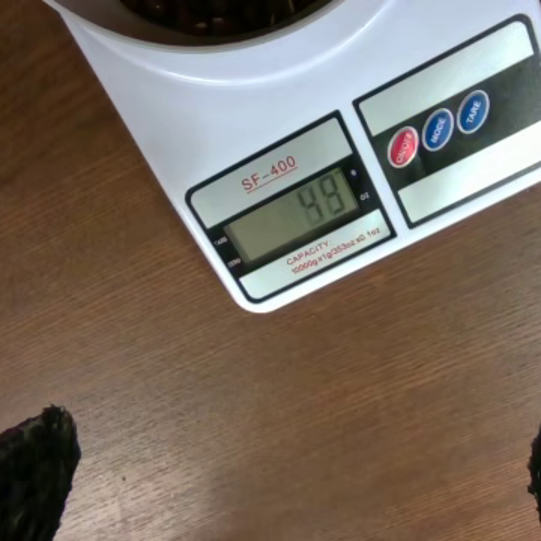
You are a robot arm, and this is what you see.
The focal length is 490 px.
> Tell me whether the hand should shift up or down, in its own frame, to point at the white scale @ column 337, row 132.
up
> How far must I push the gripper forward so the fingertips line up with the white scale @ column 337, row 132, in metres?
0.118 metres
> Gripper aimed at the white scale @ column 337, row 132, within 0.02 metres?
no
